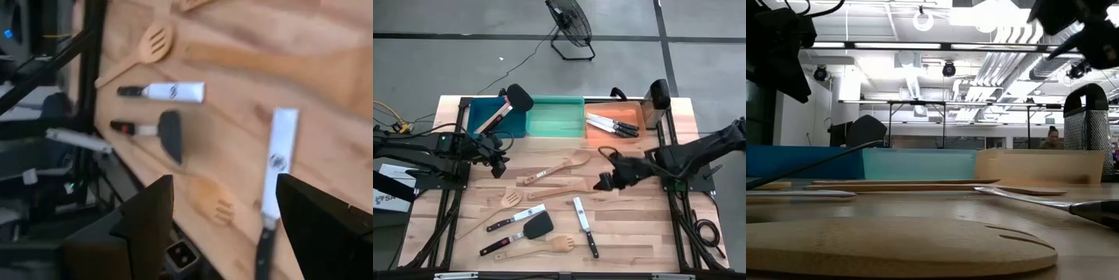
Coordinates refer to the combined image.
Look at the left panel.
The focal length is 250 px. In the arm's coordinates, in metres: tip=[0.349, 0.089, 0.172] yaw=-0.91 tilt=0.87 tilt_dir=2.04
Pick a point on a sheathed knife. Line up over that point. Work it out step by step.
Sheathed knife: pixel (275, 165)
Where the gripper would land: (368, 135)
Offset right in the image ≈ -0.083 m
Offset up in the image ≈ -0.045 m
Image right, in the arm's axes = (cos(yaw), sin(yaw)) = (cos(-0.91), sin(-0.91)) = (0.614, -0.790)
Image up, in the arm's axes = (-sin(yaw), cos(yaw)) = (0.790, 0.614)
Move = offset right × image right + offset up × image up = -0.083 × (0.614, -0.790) + (-0.045) × (0.790, 0.614) = (-0.087, 0.038) m
Target = tip + move = (0.349, 0.089) + (-0.087, 0.038) = (0.262, 0.127) m
Length of the move = √((-0.087)² + 0.038²) = 0.095 m
Lined up before the move (within 0.02 m)? 0.095 ≥ 0.02, so no
